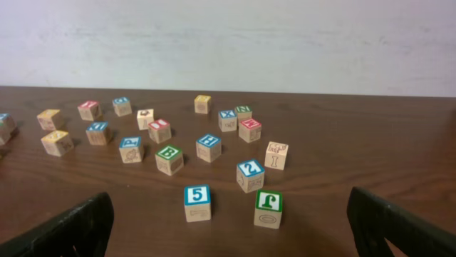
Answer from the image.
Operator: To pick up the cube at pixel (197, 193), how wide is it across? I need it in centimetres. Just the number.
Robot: 3.0
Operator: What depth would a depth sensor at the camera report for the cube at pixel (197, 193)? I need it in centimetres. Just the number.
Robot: 27.7
